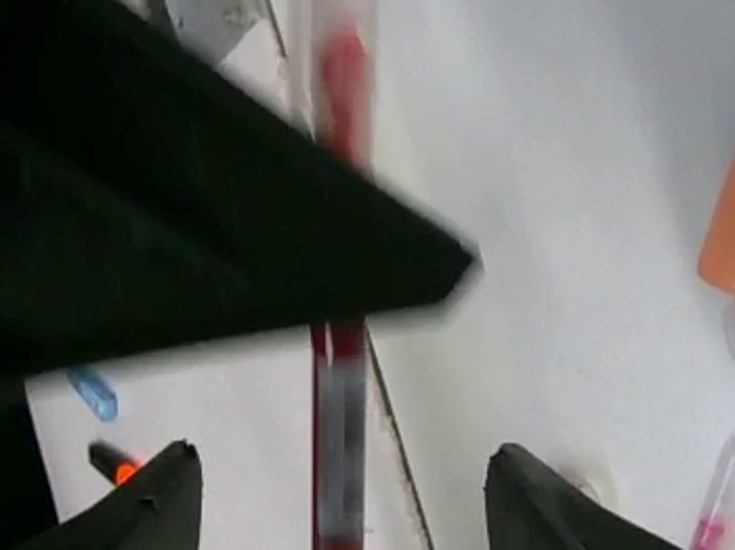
1. What depth would a depth sensor at the camera report for the point at (633, 82) (m)?
Around 0.304 meters
2. What depth would a depth sensor at the camera report for the point at (675, 45) (m)?
Around 0.289 meters
3. What depth would a depth sensor at the camera report for the point at (416, 15) (m)?
Around 0.381 meters
4. What depth would a depth sensor at the camera report for the point at (225, 162) (m)?
Around 0.116 meters
